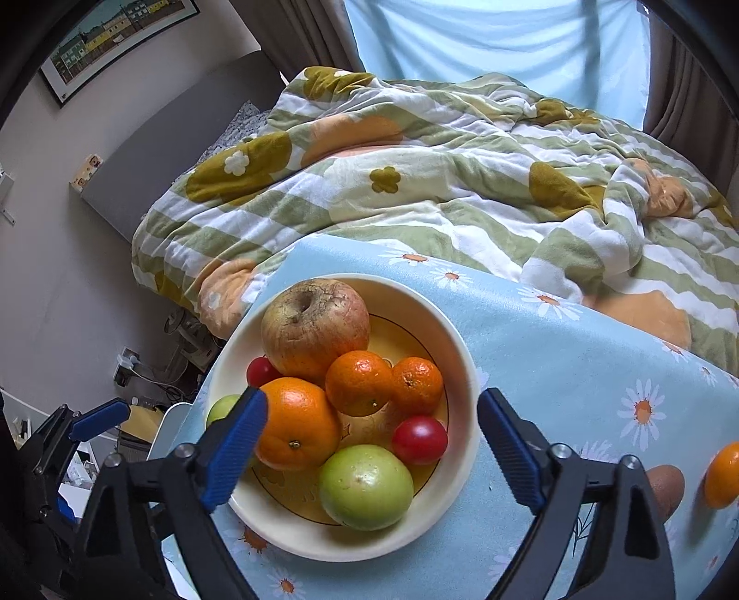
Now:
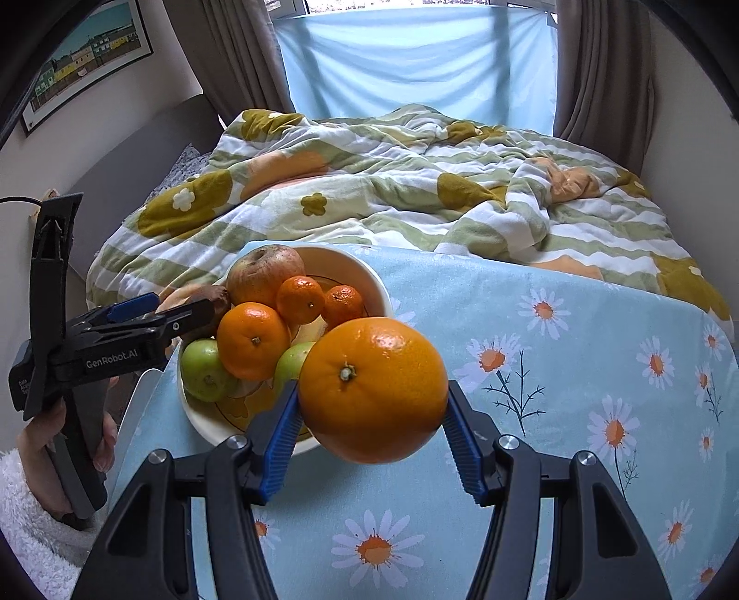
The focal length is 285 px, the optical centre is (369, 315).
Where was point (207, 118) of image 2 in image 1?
[267, 74]
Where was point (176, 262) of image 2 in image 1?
[226, 232]
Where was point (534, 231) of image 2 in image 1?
[632, 255]
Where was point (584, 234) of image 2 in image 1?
[676, 262]
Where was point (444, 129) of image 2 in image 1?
[532, 107]
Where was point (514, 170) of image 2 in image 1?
[610, 169]
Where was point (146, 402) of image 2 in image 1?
[174, 434]
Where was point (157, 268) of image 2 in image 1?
[205, 237]
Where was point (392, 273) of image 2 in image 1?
[483, 329]
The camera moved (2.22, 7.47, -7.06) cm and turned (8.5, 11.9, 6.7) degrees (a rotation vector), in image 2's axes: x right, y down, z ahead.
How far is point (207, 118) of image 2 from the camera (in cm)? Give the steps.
Same point in image 1: (267, 74)
Lens distortion: too large to triangulate
Depth by eye ~ 105.0 cm
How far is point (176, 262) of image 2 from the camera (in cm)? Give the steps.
Same point in image 1: (226, 232)
Lens distortion: too large to triangulate
Depth by eye ~ 62.9 cm
